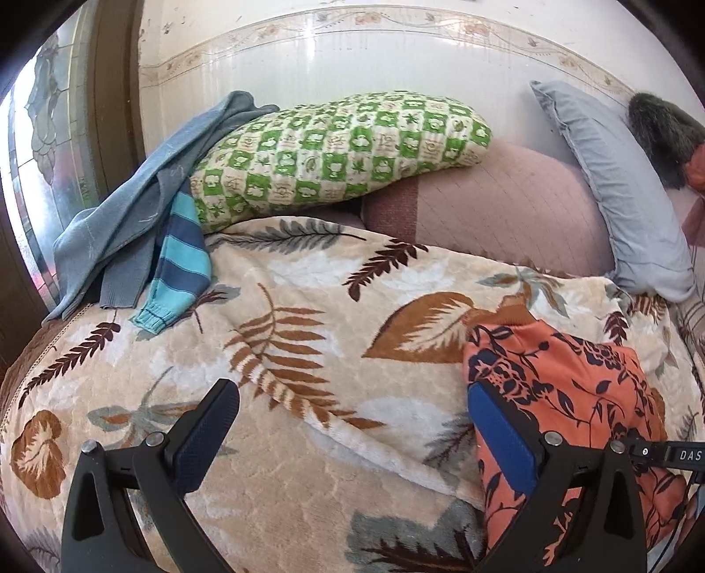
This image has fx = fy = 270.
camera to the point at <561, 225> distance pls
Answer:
401 mm
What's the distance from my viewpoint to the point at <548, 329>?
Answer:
207 mm
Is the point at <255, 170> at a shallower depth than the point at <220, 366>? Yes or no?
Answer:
no
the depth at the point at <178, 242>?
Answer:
337 mm
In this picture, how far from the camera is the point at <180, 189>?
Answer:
340 mm
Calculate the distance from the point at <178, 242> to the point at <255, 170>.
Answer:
161 mm
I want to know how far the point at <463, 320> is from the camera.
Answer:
300 mm
